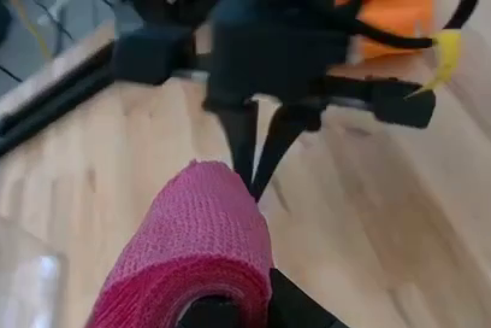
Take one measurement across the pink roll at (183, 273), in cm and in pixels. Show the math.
Physical span ≈ 3.7 cm
Endpoints: (119, 258), (269, 293)
Span in pixels = √((269 - 119)² + (293 - 258)²) = 154 px
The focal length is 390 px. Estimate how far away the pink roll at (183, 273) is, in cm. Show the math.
Distance from the camera = focal length × physical span / span in pixels = 390 × 3.7 / 154 = 9.4 cm
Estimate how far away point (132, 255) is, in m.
0.095
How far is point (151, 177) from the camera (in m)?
0.440
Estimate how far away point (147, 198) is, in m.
0.428
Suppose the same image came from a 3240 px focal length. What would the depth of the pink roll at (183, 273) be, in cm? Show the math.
Distance from the camera = focal length × physical span / span in pixels = 3240 × 3.7 / 154 = 77.8 cm
